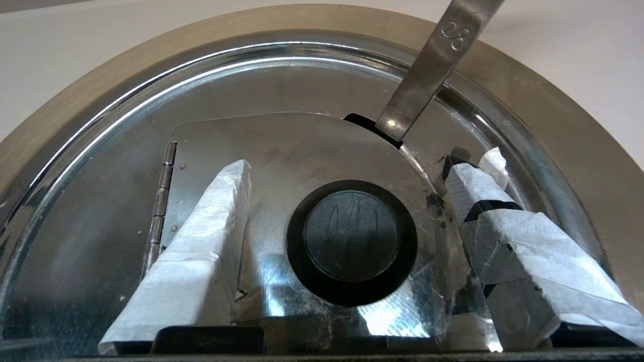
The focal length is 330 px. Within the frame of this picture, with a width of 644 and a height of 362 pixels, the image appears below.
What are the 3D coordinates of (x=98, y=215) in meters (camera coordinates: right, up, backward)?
(-0.074, -0.011, -0.105)

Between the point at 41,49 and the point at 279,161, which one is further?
the point at 41,49

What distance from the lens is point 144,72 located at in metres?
0.168

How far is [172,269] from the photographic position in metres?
0.059

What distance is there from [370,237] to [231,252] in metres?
0.052

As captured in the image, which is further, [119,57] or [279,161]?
[119,57]

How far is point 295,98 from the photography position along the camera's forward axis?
166 mm

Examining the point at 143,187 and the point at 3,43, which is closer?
the point at 143,187

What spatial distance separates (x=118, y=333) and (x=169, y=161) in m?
0.075

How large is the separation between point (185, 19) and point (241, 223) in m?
0.162

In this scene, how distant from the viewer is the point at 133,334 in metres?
0.047

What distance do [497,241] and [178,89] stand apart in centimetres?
16.5

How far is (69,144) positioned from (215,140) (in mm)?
86

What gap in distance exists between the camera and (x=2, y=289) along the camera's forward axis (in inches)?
4.46

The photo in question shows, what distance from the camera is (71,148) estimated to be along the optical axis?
0.147 m

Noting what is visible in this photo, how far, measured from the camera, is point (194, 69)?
0.172 m

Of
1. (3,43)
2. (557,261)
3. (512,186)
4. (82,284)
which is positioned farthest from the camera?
(3,43)

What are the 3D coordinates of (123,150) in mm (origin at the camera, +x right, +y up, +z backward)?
(-75, 12, -120)

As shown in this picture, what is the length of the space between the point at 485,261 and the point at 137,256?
97 mm

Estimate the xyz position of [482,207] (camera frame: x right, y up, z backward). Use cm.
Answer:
(3.7, -0.6, -7.5)

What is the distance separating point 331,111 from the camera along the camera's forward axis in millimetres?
161

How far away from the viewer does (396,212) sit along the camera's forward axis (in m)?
0.115

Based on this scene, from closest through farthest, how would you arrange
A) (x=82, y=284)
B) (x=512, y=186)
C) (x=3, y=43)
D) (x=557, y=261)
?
(x=557, y=261), (x=82, y=284), (x=512, y=186), (x=3, y=43)
